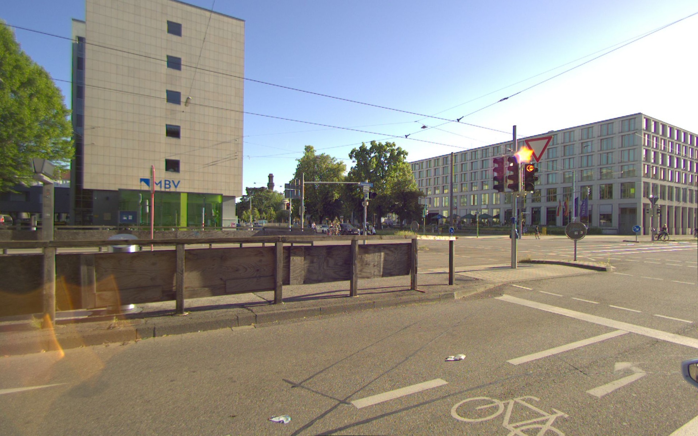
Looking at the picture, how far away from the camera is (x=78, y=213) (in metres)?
43.2

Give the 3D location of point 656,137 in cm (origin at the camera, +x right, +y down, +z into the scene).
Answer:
(6390, -1672, 7500)

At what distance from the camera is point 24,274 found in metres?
4.22

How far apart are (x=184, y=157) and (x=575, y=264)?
35304 millimetres

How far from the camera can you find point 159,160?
115ft

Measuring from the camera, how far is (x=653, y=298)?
7212 mm

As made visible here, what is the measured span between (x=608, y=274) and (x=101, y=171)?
38.2m

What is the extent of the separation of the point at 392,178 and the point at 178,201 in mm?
35493

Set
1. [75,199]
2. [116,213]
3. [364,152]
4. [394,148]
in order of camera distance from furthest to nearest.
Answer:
[394,148]
[364,152]
[75,199]
[116,213]

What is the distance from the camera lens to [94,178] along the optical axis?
32558 millimetres

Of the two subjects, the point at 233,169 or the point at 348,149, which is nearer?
the point at 233,169

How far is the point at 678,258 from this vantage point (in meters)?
15.0

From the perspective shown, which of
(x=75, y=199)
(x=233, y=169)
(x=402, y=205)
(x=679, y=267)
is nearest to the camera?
(x=679, y=267)

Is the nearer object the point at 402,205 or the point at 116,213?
the point at 116,213

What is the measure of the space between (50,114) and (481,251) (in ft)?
105

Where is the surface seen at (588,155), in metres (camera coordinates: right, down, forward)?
(51.24, -13.64, 77.57)

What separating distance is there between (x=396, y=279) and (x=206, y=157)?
34157mm

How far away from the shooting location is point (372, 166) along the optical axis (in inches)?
2595

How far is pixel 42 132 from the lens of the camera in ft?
83.2

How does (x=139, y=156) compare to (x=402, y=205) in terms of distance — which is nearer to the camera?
(x=139, y=156)

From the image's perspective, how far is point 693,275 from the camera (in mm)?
10314

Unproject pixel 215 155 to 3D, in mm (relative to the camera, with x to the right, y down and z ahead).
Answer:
(-14359, -6654, 37834)

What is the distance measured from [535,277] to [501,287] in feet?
6.83
